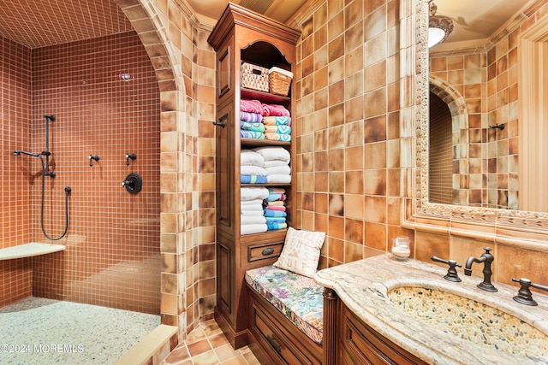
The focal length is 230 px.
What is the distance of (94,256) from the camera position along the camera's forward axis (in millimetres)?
2309

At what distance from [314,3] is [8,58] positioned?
3.12m

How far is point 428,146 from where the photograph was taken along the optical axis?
1.16m

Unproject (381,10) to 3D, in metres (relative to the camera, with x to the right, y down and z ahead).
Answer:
(0.62, -1.00, 1.32)

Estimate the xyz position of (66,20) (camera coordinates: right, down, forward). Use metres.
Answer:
(-1.87, -1.46, 2.04)

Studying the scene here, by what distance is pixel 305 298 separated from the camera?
1328 millimetres

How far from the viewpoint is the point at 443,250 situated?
42.5 inches

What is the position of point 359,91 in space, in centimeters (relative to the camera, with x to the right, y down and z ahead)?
(55, -58, 146)

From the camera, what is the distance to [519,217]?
0.87 m

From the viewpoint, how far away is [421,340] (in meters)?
0.55

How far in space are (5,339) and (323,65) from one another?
3.36 metres

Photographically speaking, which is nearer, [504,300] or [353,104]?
[504,300]

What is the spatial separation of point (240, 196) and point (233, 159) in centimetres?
29

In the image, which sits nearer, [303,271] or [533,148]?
[533,148]

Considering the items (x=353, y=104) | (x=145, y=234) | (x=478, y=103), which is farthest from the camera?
(x=145, y=234)

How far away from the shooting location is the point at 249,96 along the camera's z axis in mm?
1947

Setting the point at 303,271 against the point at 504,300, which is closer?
the point at 504,300

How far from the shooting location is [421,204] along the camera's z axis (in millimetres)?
1167

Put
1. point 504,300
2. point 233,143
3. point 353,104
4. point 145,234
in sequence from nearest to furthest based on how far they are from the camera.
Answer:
point 504,300 → point 353,104 → point 233,143 → point 145,234

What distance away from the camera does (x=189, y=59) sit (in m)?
1.92

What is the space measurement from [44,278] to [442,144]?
12.5ft

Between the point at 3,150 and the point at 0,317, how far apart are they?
1618 millimetres

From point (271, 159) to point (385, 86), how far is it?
3.23 ft
